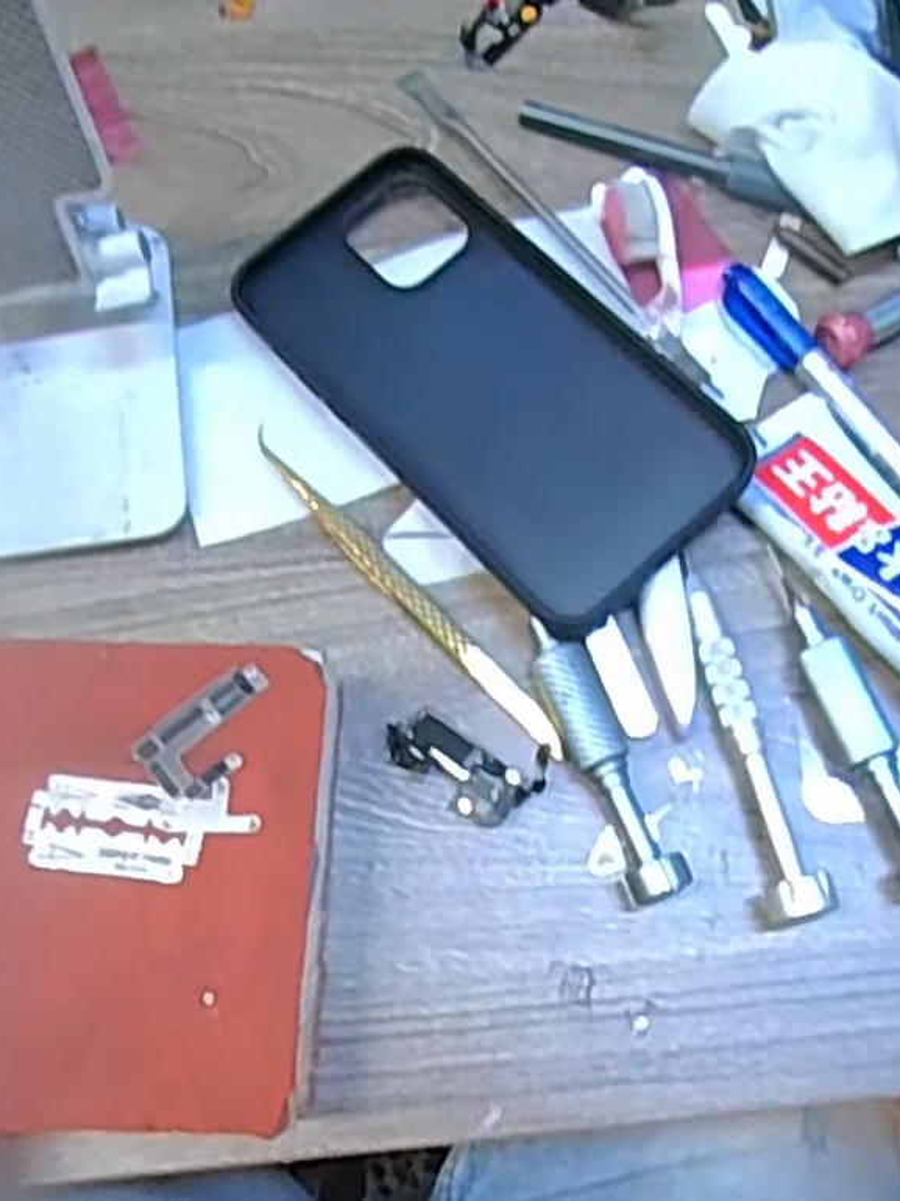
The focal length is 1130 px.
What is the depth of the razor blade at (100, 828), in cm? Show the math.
Opposite edges: (23, 818), (201, 840)
Real size across the view ≈ 4.3 cm
Size in pixels = √((201 - 23)² + (840 - 818)²) = 179 px
Distance from the camera = focal length × real size / size in pixels = 1130 × 4.3 / 179 = 27.1 cm
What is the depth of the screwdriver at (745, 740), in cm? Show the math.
Opposite edges: (699, 581), (793, 925)
Real size across the view ≈ 9.9 cm
Size in pixels = √((793 - 699)² + (925 - 581)²) = 357 px
Distance from the camera = focal length × real size / size in pixels = 1130 × 9.9 / 357 = 31.3 cm
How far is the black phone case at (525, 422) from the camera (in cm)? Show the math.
Opposite edges: (314, 204), (671, 560)
Real size across the view ≈ 15.4 cm
Size in pixels = √((671 - 314)² + (560 - 204)²) = 504 px
Distance from the camera = focal length × real size / size in pixels = 1130 × 15.4 / 504 = 34.5 cm
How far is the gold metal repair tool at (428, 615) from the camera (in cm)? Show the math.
Opposite edges: (258, 446), (561, 752)
Real size across the view ≈ 12.7 cm
Size in pixels = √((561 - 258)² + (752 - 446)²) = 431 px
Distance from the camera = focal length × real size / size in pixels = 1130 × 12.7 / 431 = 33.3 cm
